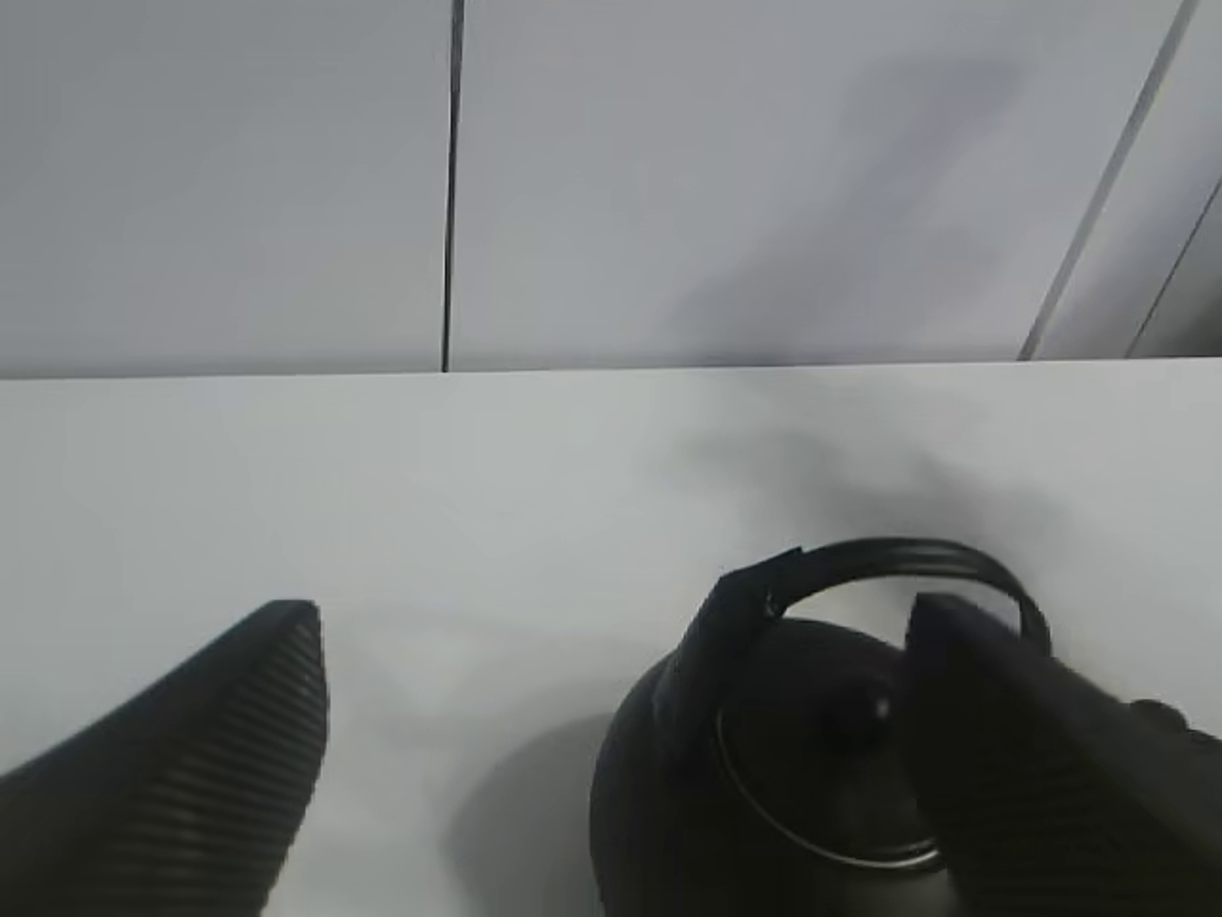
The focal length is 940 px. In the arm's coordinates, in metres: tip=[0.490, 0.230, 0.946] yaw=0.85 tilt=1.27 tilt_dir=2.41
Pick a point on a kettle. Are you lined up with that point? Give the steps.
Kettle: at (764, 805)
Spot straight below the gripper: below the image
Error right in the image ≈ 0.049 m
Error up in the image ≈ 0.053 m
Image right, in the arm's axes = (cos(yaw), sin(yaw)) = (cos(0.85), sin(0.85)) = (0.660, 0.751)
Image up, in the arm's axes = (-sin(yaw), cos(yaw)) = (-0.751, 0.660)
Move = error right × image right + error up × image up = 0.049 × (0.660, 0.751) + 0.053 × (-0.751, 0.660) = (-0.007, 0.072) m
Goal = tip + move = (0.490, 0.230) + (-0.007, 0.072) = (0.483, 0.302) m
Distance to move = √((-0.007)² + 0.072²) = 0.072 m
Lined up (within 0.02 m)? 0.072 ≥ 0.02, so no
